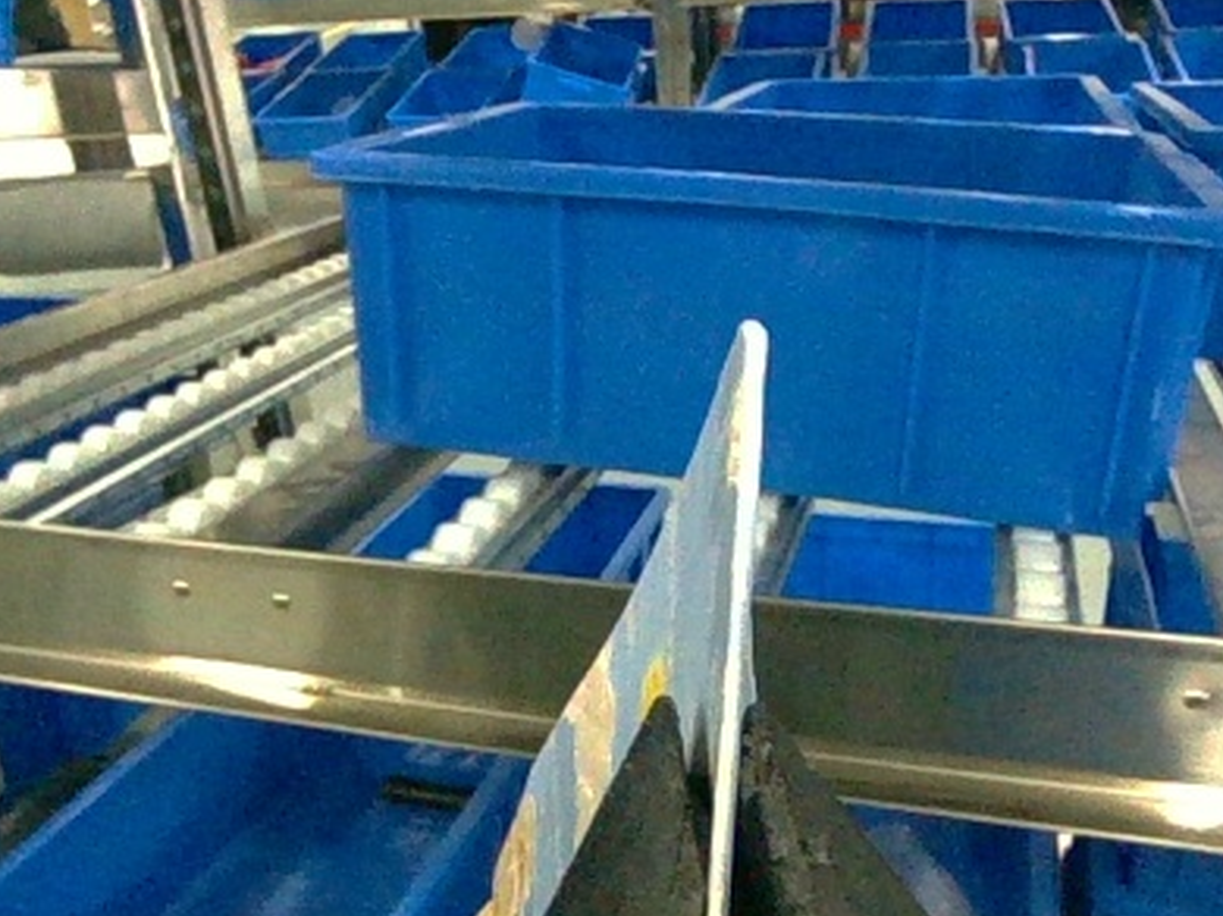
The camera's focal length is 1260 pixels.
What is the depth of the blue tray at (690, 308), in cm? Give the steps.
Actual size: about 43.9 cm
Opposite edges: (355, 290), (1200, 337)
Size in pixels = sqrt((1200 - 355)^2 + (337 - 290)^2) = 846 px
Depth = focal length * actual size / size in pixels = 1260 * 43.9 / 846 = 65.4 cm
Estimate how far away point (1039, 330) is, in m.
0.595
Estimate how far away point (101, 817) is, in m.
1.110
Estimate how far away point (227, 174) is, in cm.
137.5
